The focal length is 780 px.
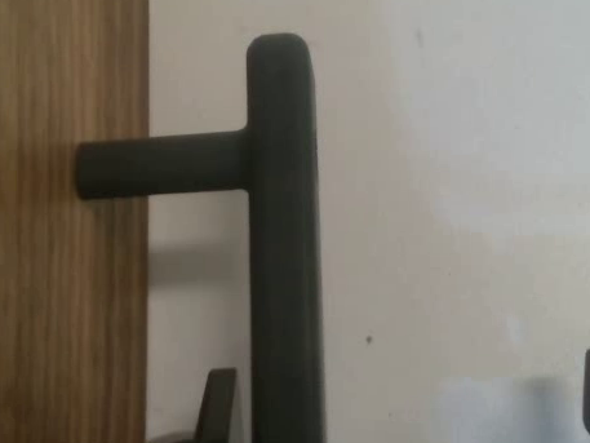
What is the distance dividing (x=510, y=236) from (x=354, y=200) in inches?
1.79

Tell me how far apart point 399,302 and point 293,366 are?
0.075 meters

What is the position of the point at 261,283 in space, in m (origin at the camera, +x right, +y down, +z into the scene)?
(-0.007, 0.013, 0.162)

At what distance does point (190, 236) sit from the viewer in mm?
237

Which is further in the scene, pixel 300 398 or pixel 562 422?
pixel 562 422

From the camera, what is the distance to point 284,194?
0.165 metres

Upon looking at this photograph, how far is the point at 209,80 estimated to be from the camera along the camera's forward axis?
246mm

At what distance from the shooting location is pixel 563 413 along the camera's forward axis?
213 millimetres

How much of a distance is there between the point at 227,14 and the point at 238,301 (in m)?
0.091

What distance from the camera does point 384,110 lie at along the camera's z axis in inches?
9.33

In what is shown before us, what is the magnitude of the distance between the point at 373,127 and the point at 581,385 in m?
0.093

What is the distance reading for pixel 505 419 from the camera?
214mm

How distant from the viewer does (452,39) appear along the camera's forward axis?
238mm

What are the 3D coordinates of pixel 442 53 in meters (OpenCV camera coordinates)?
(0.044, -0.050, 0.238)

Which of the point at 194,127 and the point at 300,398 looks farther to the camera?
the point at 194,127

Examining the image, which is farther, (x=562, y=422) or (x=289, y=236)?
(x=562, y=422)

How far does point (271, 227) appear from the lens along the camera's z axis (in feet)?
0.537

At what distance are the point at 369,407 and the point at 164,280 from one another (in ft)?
0.234

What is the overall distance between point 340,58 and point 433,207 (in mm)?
54

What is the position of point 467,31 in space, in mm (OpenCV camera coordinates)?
(51, -56, 238)

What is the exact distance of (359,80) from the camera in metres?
0.240
